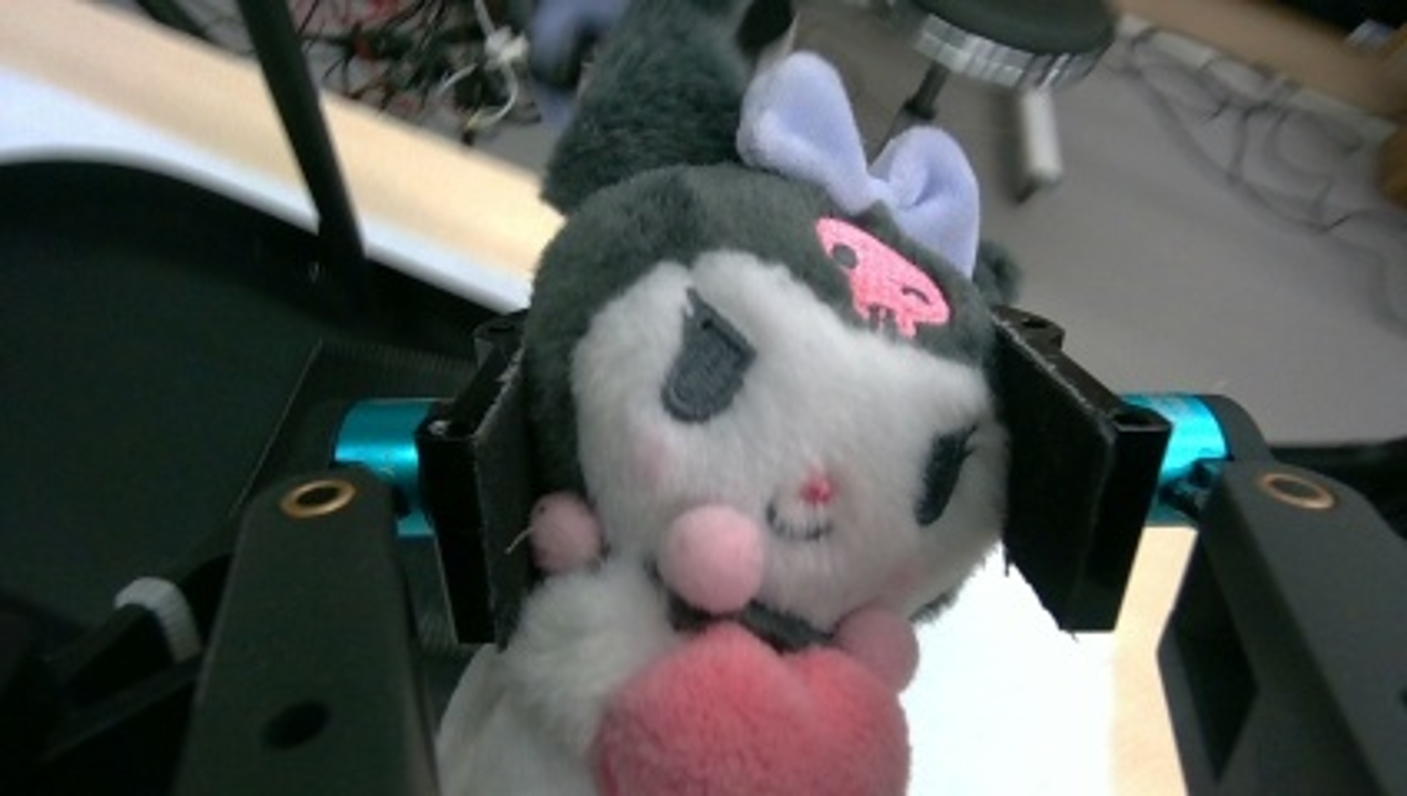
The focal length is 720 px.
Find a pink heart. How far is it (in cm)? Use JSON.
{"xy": [741, 721], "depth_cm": 6.7}
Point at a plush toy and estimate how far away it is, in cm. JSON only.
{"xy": [754, 366], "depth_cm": 8.2}
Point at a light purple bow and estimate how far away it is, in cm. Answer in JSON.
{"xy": [798, 134], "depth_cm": 9.7}
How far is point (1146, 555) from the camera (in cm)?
28.6
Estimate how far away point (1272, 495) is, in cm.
6.8
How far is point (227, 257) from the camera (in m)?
0.274
